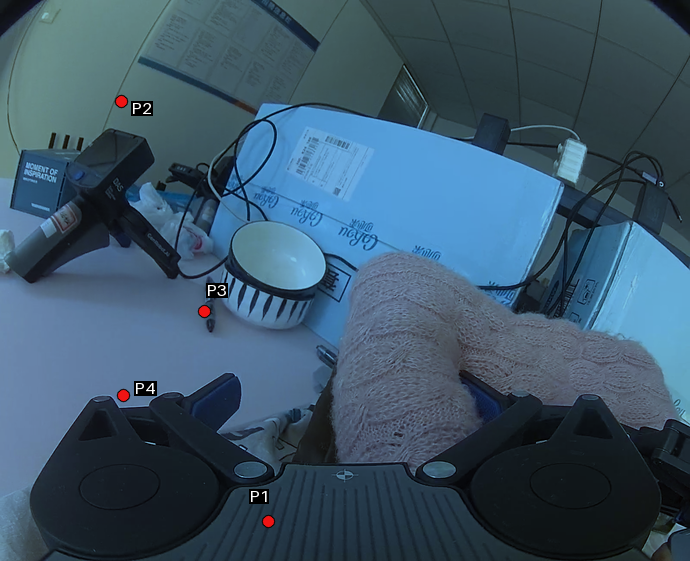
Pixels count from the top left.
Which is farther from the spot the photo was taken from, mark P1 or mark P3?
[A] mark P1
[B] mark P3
[B]
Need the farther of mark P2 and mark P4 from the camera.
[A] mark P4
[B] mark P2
[B]
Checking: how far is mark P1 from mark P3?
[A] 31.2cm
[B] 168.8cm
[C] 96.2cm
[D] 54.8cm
[A]
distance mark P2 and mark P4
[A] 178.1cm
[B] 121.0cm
[A]
